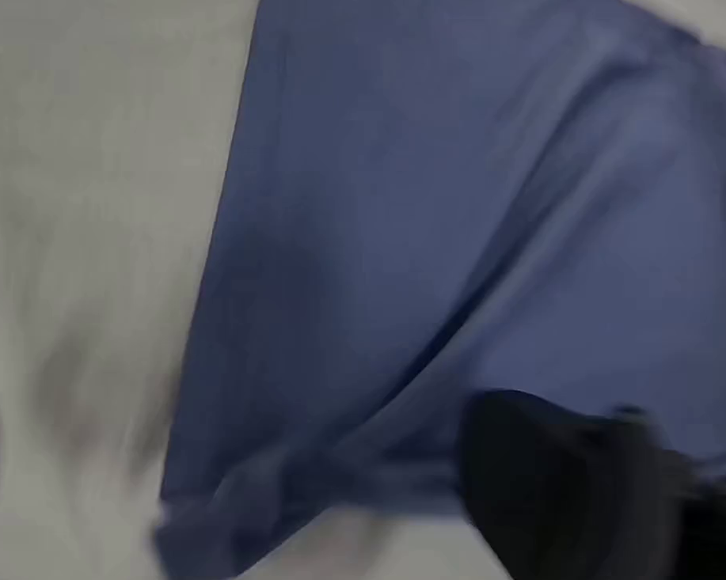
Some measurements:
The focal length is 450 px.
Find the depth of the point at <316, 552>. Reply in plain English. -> 14.5 cm, roughly.
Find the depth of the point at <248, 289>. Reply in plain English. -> 16.4 cm, roughly.
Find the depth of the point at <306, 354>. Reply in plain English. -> 16.2 cm, roughly.
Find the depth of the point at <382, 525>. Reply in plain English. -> 15.5 cm, roughly.
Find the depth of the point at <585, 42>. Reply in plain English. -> 31.9 cm, roughly.
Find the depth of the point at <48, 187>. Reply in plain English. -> 15.2 cm, roughly.
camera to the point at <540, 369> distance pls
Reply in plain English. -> Somewhere near 19.1 cm.
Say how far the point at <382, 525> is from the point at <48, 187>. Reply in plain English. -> Close to 18.8 cm.
